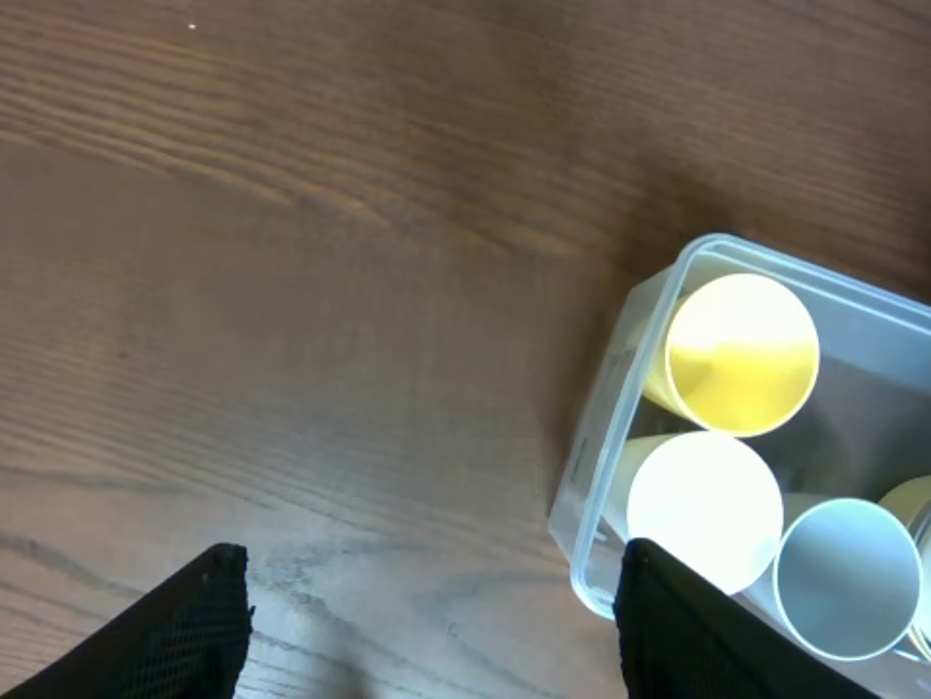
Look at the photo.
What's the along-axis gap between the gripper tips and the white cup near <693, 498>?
16.5 centimeters.

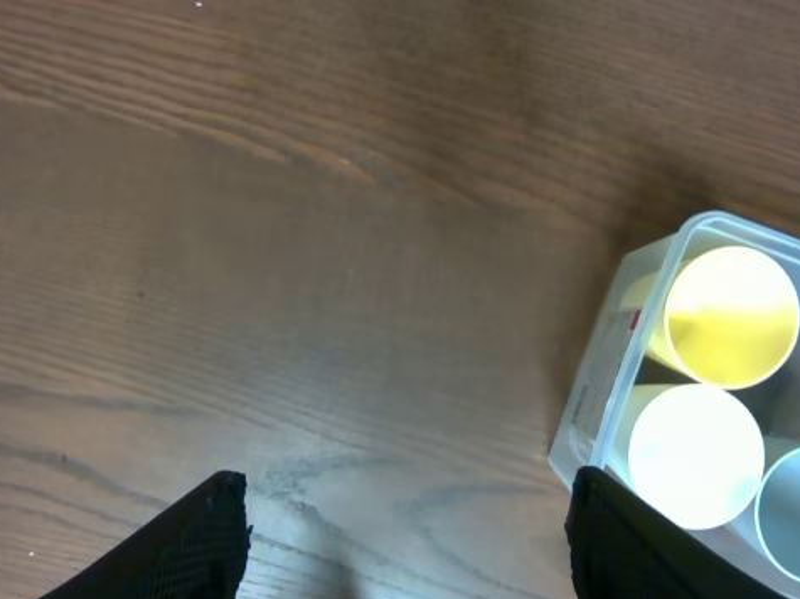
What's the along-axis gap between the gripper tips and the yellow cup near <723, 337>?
21.1 centimeters.

